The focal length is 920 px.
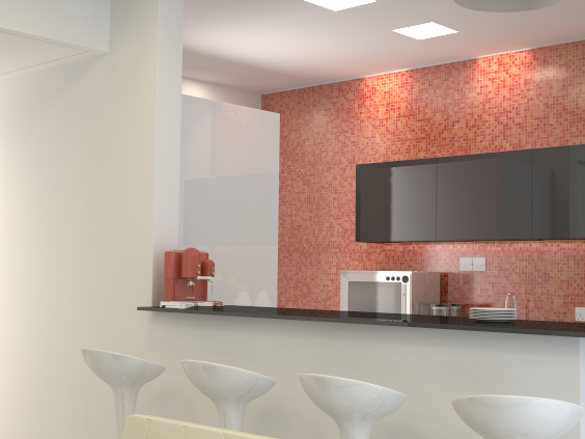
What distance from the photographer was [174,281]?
507 centimetres

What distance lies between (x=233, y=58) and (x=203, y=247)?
239cm

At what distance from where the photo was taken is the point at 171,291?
506 centimetres

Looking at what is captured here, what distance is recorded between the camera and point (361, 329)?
4.23 meters

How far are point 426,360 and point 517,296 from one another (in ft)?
11.0

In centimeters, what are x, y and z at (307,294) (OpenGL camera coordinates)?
(14, -69, -856)

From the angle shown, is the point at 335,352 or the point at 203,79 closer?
the point at 335,352

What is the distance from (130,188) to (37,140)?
1082 mm

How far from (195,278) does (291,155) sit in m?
3.89

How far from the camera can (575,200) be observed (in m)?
6.50

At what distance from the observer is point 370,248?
26.6ft

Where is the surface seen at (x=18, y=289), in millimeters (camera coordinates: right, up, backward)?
(-1867, -473, -6196)

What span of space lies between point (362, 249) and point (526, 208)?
5.98 ft

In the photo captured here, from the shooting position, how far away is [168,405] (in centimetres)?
510

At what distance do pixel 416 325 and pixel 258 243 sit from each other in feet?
7.85

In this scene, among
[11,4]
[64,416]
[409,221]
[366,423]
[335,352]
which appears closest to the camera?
[366,423]

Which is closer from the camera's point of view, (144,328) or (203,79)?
(144,328)

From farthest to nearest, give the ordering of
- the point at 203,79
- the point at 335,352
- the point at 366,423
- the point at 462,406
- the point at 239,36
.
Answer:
the point at 203,79 > the point at 239,36 > the point at 335,352 > the point at 366,423 > the point at 462,406

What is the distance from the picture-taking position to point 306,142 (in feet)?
28.5

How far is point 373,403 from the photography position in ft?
11.9

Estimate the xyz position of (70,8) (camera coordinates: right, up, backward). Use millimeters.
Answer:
(-1330, 1259, -5442)

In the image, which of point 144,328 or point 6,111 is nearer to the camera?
point 144,328

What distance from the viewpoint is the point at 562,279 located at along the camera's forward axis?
22.7 feet
